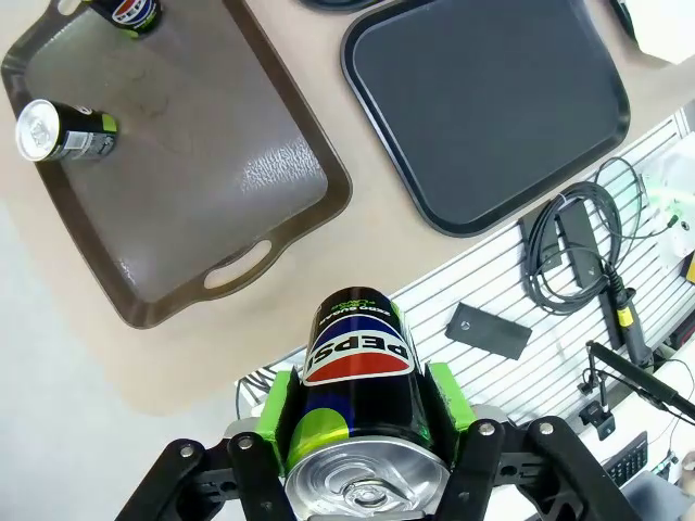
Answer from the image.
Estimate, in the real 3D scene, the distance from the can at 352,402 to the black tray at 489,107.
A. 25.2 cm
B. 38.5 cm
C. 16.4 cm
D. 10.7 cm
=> B. 38.5 cm
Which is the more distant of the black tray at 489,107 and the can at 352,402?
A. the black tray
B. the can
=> A. the black tray
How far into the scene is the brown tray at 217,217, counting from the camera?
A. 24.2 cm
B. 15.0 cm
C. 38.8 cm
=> C. 38.8 cm
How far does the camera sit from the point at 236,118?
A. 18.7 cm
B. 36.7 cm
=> B. 36.7 cm
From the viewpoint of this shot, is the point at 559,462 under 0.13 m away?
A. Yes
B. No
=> A. Yes
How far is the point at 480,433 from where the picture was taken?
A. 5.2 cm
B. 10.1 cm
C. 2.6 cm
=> B. 10.1 cm
